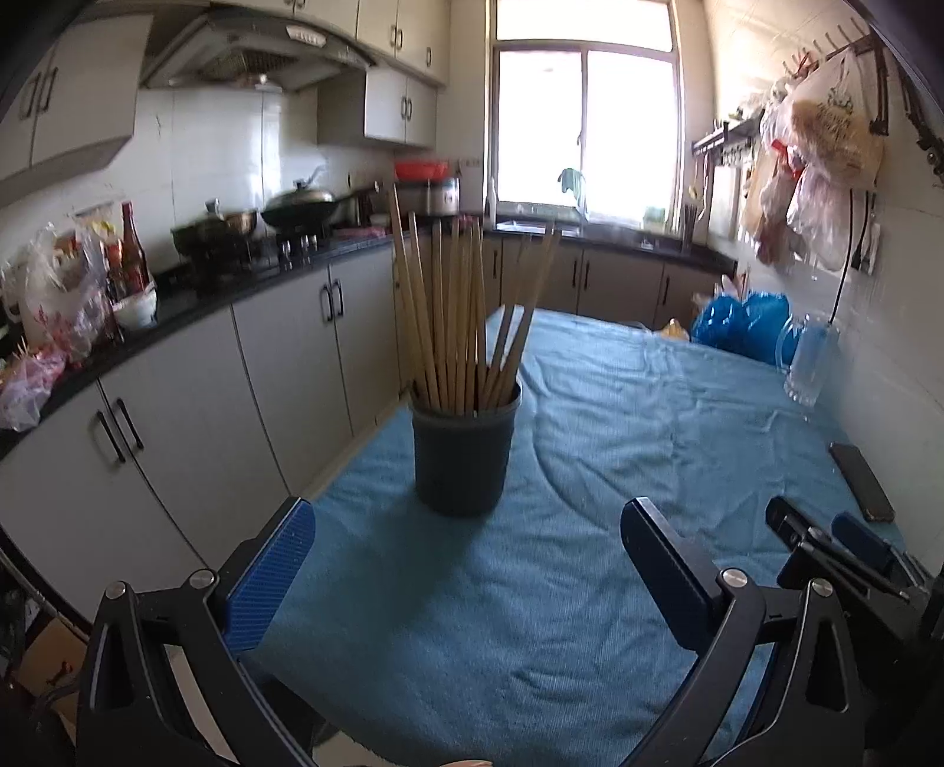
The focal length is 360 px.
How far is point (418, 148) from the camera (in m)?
1.826
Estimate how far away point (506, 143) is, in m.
1.842
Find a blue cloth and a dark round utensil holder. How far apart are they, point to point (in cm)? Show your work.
Blue cloth: at (509, 638), depth: about 18.7 cm
Dark round utensil holder: at (460, 451), depth: about 24.2 cm
Difference across the image: about 11.7 cm
Depth difference = 24.2 - 18.7 = 5.5 cm
Distance = sqrt(difference across the image^2 + depth difference^2) = sqrt(11.7^2 + 5.5^2) = 12.9 cm
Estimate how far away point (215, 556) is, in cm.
76.5
